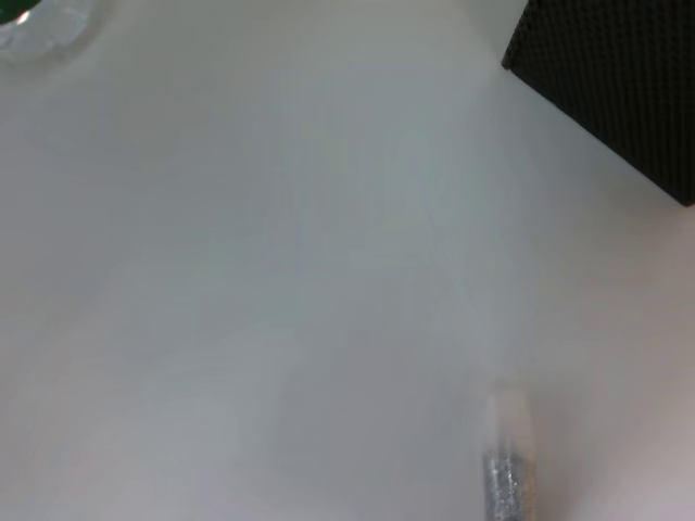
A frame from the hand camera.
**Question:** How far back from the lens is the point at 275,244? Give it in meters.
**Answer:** about 0.199 m

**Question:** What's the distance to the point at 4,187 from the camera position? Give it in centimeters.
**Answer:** about 20.4 cm

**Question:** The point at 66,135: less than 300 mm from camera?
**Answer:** yes

